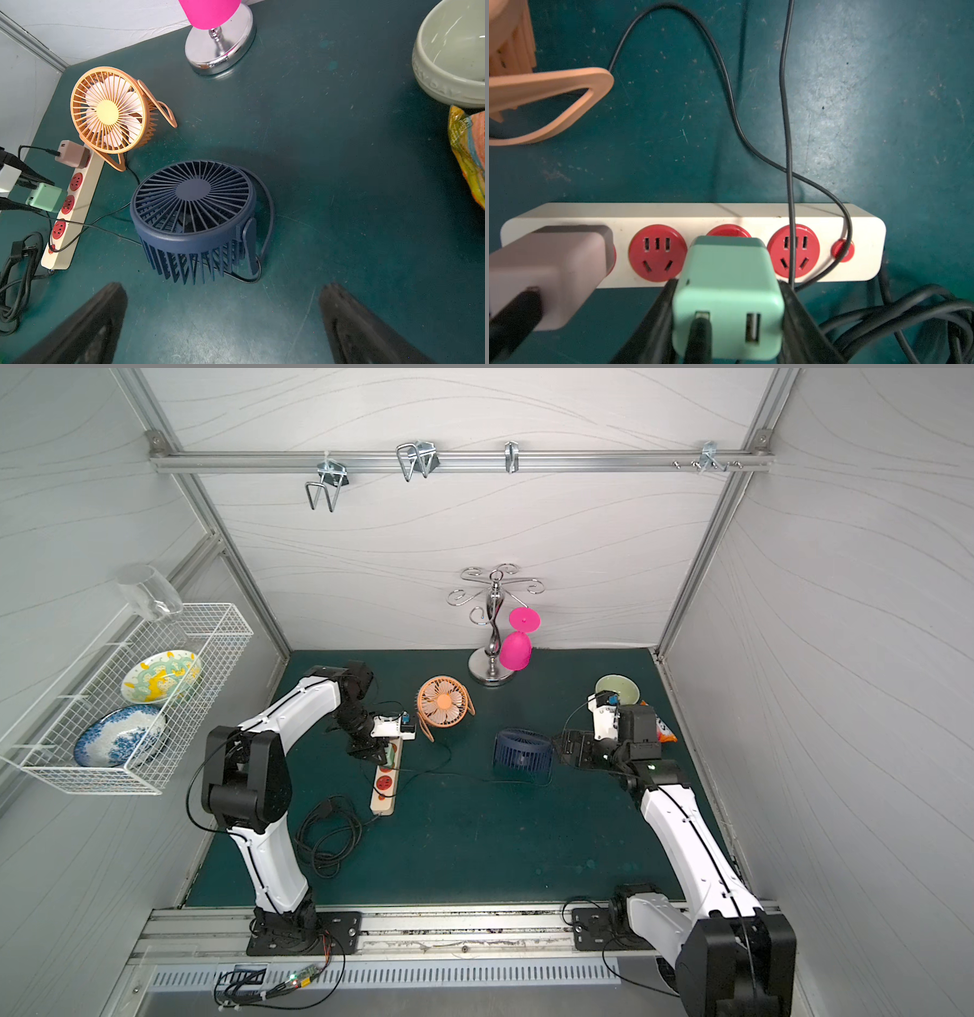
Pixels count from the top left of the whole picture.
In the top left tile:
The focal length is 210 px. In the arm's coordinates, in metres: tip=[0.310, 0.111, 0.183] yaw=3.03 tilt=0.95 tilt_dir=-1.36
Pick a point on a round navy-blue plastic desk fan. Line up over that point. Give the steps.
Round navy-blue plastic desk fan: at (191, 202)
Spot straight below the gripper: (278, 286)
Gap right in the picture: about -0.061 m
Gap up in the picture: about 0.072 m
Picture right, in the arm's axes = (cos(yaw), sin(yaw)) = (cos(3.03), sin(3.03)) = (-0.994, 0.111)
Picture up, in the arm's axes = (-sin(yaw), cos(yaw)) = (-0.111, -0.994)
Move = gap right * picture right + gap up * picture up = -0.061 * (-0.994, 0.111) + 0.072 * (-0.111, -0.994) = (0.053, -0.078) m
New position = tip + move = (0.310, 0.111) + (0.053, -0.078) = (0.363, 0.033) m
Length of the move = sqrt(0.053^2 + (-0.078)^2) = 0.094 m
Already lined up (within 0.02 m)? 0.094 >= 0.02, so no
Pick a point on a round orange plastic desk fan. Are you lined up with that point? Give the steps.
Round orange plastic desk fan: at (109, 111)
Spot straight below the gripper: (278, 286)
Gap right in the picture: about -0.241 m
Gap up in the picture: about 0.249 m
Picture right, in the arm's axes = (cos(yaw), sin(yaw)) = (cos(3.03), sin(3.03)) = (-0.994, 0.111)
Picture up, in the arm's axes = (-sin(yaw), cos(yaw)) = (-0.111, -0.994)
Move = gap right * picture right + gap up * picture up = -0.241 * (-0.994, 0.111) + 0.249 * (-0.111, -0.994) = (0.212, -0.274) m
New position = tip + move = (0.310, 0.111) + (0.212, -0.274) = (0.522, -0.163) m
Length of the move = sqrt(0.212^2 + (-0.274)^2) = 0.346 m
Lined up (within 0.02 m)? 0.346 >= 0.02, so no
